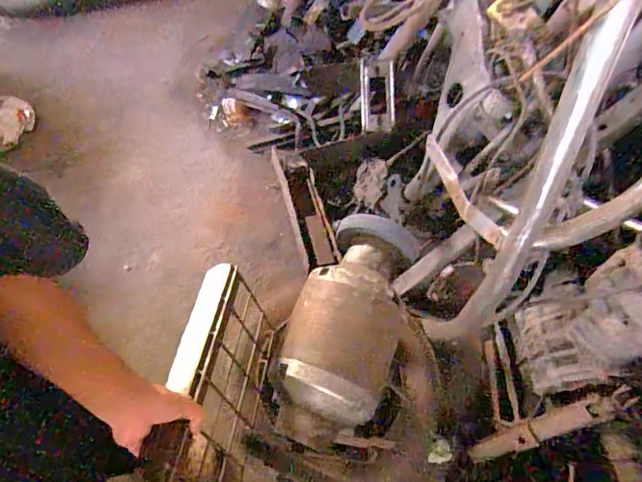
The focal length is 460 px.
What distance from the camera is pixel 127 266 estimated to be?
131.6 cm

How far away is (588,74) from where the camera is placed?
71.0 centimetres

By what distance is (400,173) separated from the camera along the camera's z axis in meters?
1.200

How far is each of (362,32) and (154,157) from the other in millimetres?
735

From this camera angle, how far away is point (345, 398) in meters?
0.588

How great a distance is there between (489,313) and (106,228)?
1124mm

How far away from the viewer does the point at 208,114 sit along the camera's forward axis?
1.612 m

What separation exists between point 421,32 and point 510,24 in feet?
1.832

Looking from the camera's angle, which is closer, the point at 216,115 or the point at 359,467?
the point at 359,467

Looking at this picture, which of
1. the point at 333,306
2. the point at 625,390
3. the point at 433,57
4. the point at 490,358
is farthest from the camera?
the point at 433,57

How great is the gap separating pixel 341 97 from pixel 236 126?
399 millimetres

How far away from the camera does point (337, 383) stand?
59.2 cm

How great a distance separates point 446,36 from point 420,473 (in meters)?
1.112

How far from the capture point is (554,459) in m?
1.019

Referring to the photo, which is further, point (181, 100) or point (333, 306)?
point (181, 100)

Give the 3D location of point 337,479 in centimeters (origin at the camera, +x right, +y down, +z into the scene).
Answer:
(3.5, 53.7, 104.0)

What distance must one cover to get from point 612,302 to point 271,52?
4.094ft

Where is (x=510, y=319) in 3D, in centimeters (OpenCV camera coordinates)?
(42.1, 17.6, 107.1)

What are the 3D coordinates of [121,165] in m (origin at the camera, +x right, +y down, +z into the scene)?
(-0.641, -0.244, 1.415)

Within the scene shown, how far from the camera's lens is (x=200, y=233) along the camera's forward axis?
143.2 centimetres

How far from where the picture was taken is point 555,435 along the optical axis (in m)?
1.026

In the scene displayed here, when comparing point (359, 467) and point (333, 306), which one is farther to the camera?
point (359, 467)

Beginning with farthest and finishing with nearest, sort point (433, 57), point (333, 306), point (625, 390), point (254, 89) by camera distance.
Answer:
1. point (254, 89)
2. point (433, 57)
3. point (625, 390)
4. point (333, 306)
